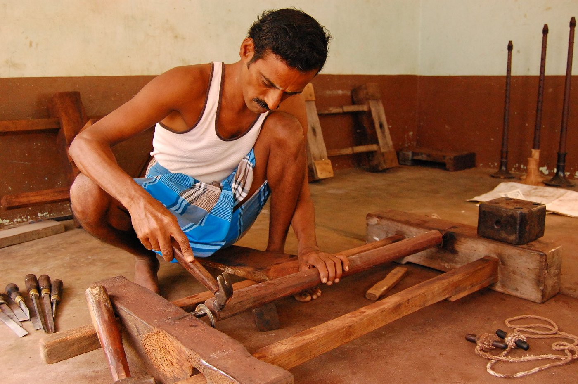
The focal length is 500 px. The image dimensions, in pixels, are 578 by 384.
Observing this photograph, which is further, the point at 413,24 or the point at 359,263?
the point at 413,24

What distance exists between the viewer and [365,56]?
510 cm

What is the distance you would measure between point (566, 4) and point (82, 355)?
181 inches

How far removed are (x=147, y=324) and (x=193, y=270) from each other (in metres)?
0.19

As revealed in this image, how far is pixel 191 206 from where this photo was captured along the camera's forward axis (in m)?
1.85

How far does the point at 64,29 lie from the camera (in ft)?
10.8

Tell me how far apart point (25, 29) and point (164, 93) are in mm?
1992

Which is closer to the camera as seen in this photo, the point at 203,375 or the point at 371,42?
the point at 203,375

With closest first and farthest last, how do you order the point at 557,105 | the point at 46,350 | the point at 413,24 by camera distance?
1. the point at 46,350
2. the point at 557,105
3. the point at 413,24

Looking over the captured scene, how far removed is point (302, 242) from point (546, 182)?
317 centimetres

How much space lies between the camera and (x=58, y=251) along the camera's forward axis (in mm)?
2635

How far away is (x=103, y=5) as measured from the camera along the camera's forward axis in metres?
3.43

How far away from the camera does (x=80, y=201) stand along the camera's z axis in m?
1.68

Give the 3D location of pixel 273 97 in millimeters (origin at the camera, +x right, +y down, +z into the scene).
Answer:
(-53, -313, 1645)

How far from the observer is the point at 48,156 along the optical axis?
3314 millimetres

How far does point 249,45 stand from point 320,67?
0.26m

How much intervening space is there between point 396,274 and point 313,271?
661 mm

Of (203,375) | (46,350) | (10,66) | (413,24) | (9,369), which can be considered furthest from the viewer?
(413,24)

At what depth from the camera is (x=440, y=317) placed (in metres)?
1.77

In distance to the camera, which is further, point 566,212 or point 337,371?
point 566,212

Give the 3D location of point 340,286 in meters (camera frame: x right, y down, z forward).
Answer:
(0.22, 0.40, 2.07)

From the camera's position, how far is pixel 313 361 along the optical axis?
1.50 m

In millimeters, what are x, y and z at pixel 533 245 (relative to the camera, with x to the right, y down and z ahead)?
(904, 199, 1830)
